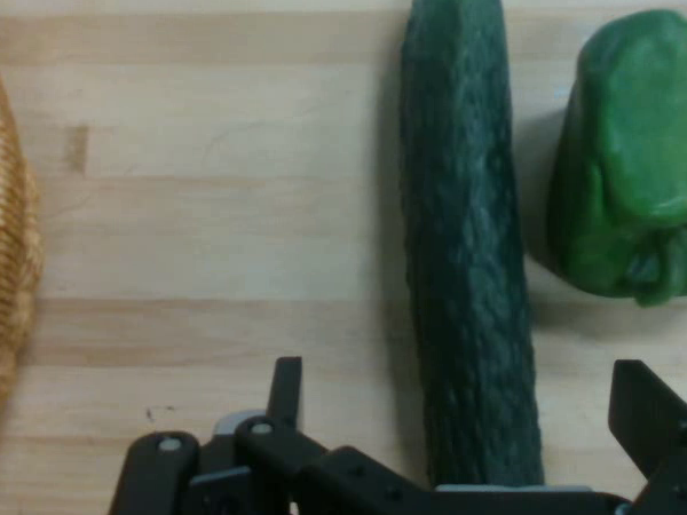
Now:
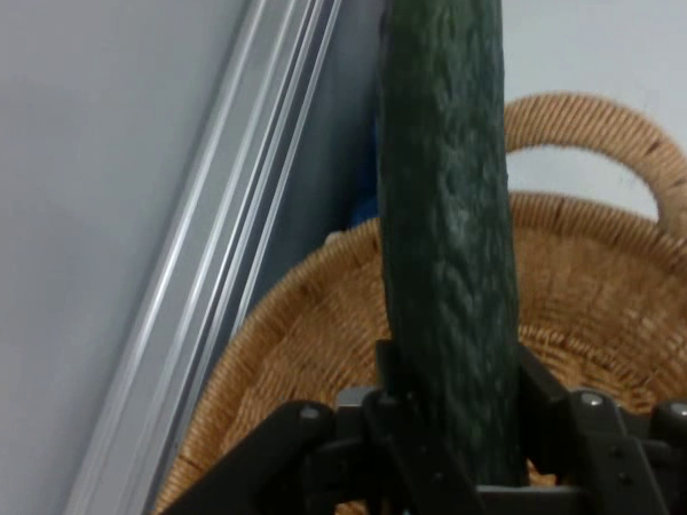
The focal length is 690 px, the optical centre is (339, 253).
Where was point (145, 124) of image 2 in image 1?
out of view
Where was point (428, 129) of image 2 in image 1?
moved
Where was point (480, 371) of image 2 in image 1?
moved
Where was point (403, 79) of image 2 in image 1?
moved
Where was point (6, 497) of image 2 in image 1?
out of view
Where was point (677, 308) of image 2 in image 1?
out of view
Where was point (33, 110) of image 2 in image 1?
out of view
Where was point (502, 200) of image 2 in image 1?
moved
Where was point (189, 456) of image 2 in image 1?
out of view
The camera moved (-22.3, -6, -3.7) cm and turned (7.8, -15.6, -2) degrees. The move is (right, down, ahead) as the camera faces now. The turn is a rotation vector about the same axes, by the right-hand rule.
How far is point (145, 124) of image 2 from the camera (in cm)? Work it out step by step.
Same point in image 1: out of view, so can't triangulate
Depth ≈ 46.1 cm
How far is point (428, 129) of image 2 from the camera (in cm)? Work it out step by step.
Same point in image 1: it moved, so can't triangulate
Depth ≈ 13.7 cm
